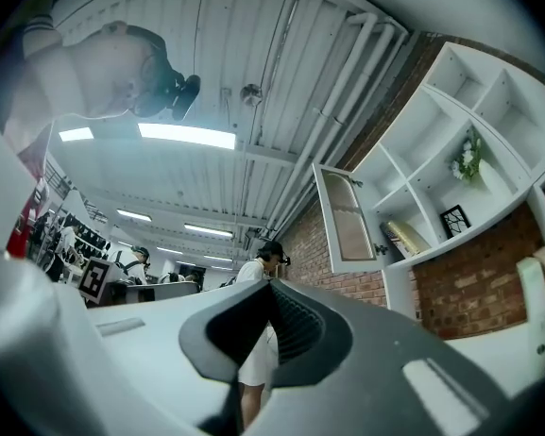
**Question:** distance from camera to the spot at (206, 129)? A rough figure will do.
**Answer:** 47 in

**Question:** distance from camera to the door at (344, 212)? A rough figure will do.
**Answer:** 27 in

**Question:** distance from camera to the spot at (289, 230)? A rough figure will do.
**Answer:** 111 in

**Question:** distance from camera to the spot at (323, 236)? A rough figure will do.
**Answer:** 65 in

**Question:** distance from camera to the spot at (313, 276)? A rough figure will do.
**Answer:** 66 in

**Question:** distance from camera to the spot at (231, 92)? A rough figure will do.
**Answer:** 46 in

